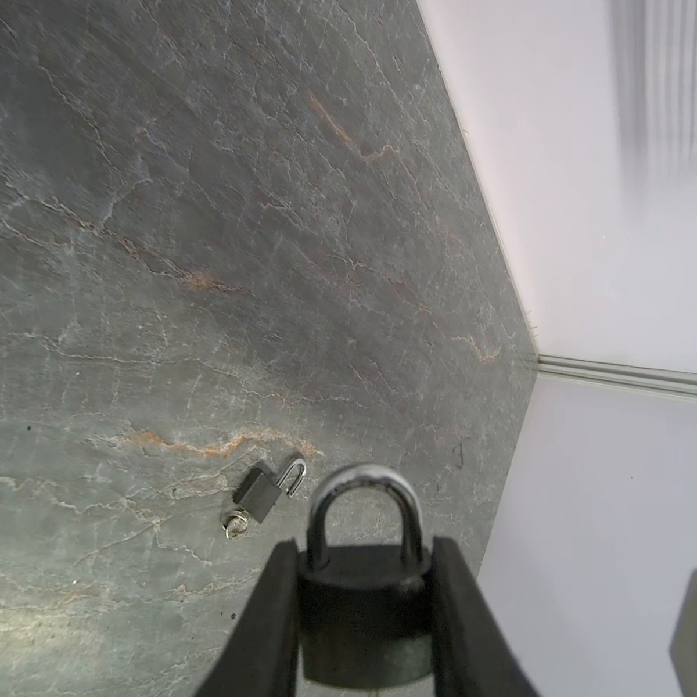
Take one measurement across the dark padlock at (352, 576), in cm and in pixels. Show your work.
Real size: about 2.7 cm
Endpoints: (297, 577), (428, 575)
Size in the image = sqrt((428 - 297)^2 + (577 - 575)^2) = 131 px
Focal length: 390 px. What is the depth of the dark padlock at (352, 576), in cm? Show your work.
Depth = focal length * real size / size in the image = 390 * 2.7 / 131 = 8.0 cm
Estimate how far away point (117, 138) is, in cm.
21.7
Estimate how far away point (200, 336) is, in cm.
26.5
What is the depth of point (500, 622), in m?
0.666
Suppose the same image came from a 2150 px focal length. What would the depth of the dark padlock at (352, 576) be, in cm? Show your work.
Depth = focal length * real size / size in the image = 2150 * 2.7 / 131 = 44.3 cm
